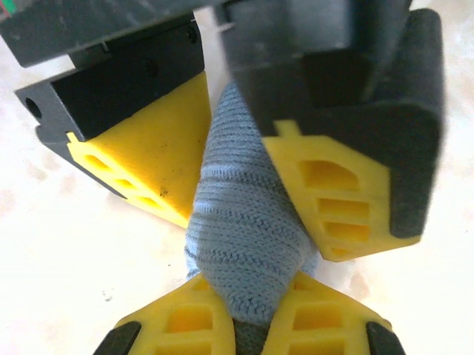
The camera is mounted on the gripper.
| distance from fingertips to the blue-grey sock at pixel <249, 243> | 3.0 centimetres |
